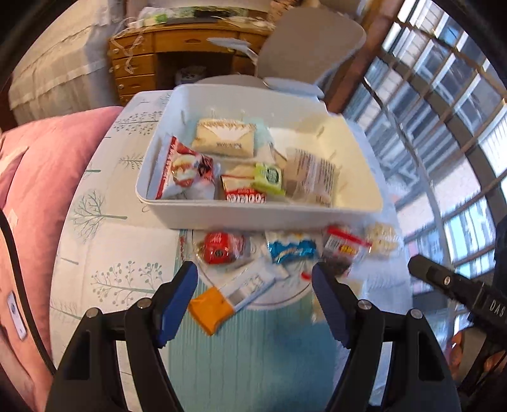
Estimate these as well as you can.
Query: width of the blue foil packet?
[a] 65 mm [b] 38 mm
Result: b
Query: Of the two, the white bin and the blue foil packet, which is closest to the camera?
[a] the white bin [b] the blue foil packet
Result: b
